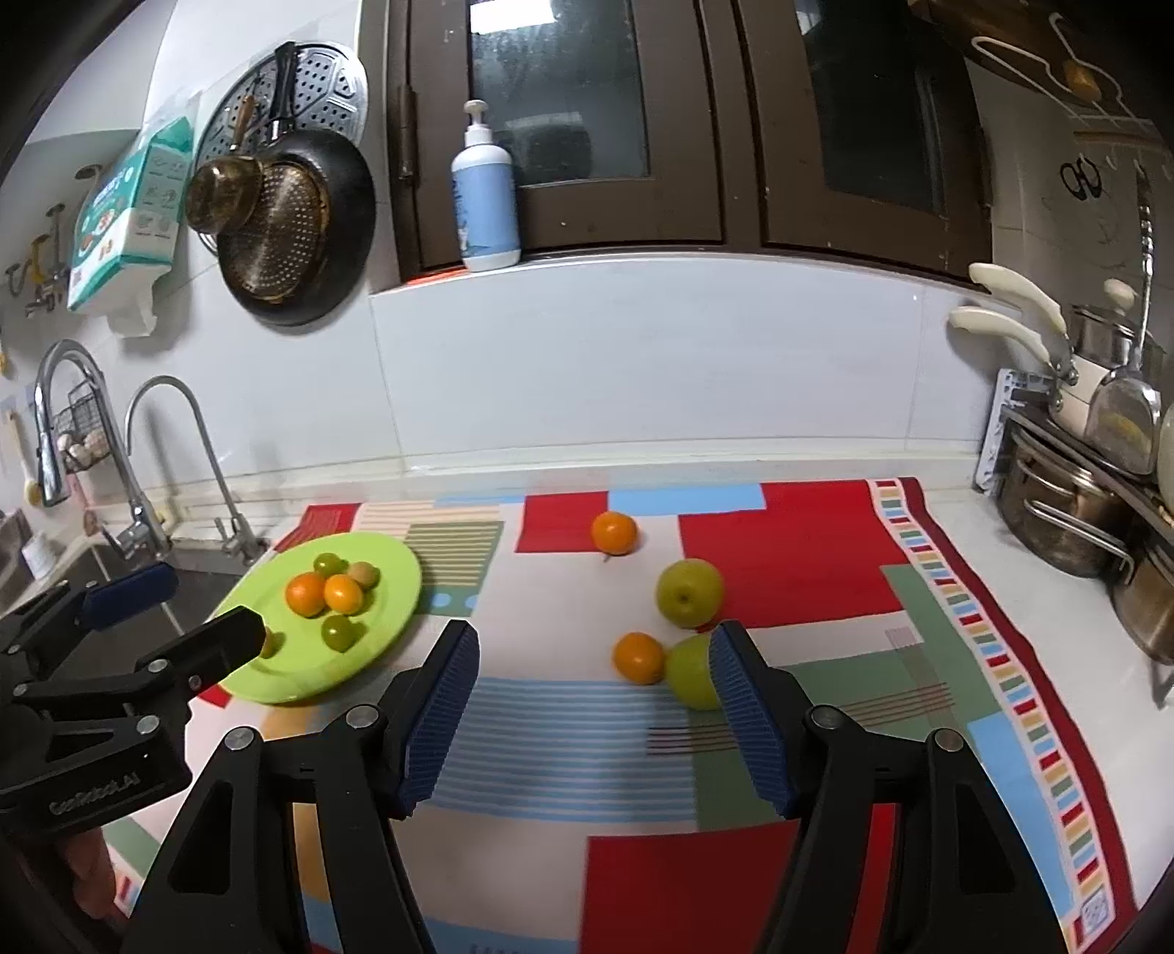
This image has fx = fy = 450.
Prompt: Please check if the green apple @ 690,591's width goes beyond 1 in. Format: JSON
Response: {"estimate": true}

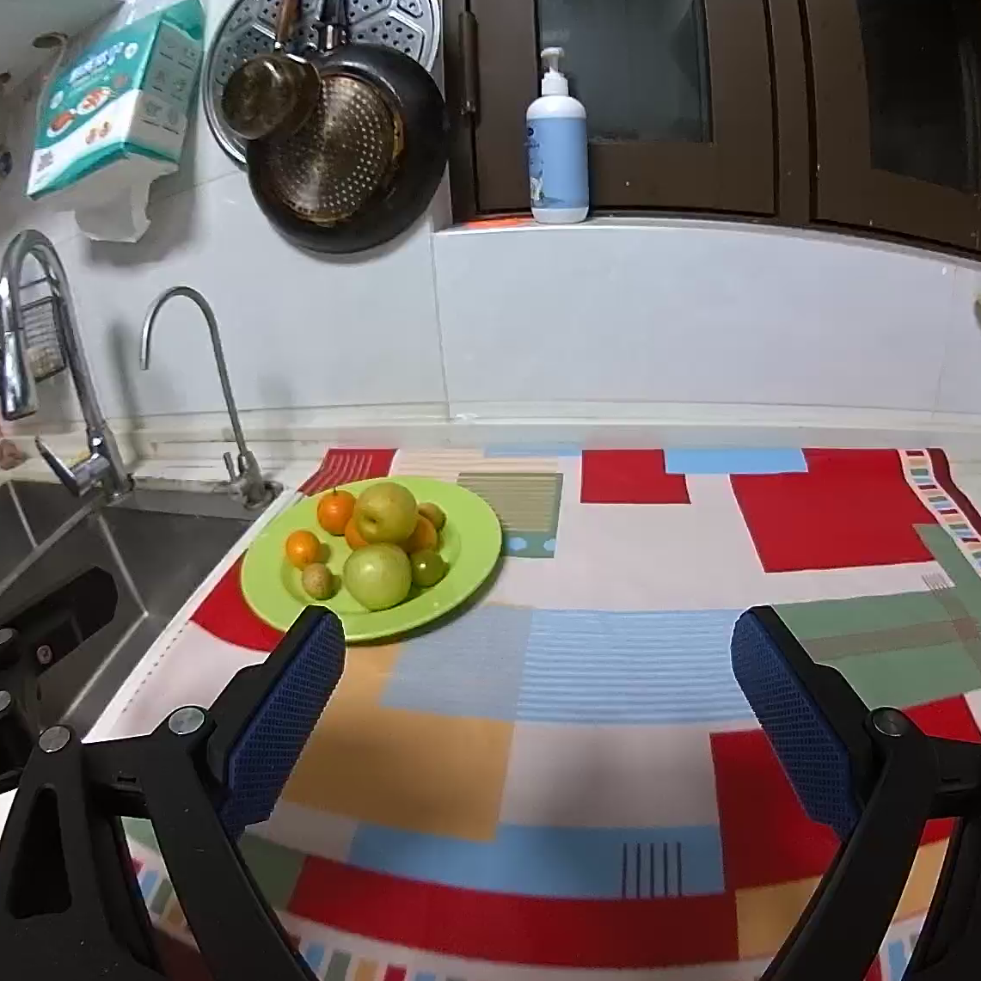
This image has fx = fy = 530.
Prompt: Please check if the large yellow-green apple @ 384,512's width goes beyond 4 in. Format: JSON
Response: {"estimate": false}

